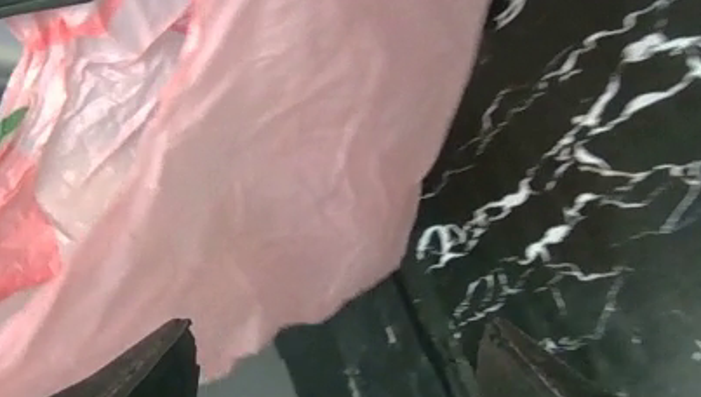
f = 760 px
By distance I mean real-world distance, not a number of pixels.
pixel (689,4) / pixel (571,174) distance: 10.6 centimeters
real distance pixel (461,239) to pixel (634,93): 13.4 centimeters
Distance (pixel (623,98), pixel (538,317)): 13.2 centimeters
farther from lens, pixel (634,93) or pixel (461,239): pixel (461,239)
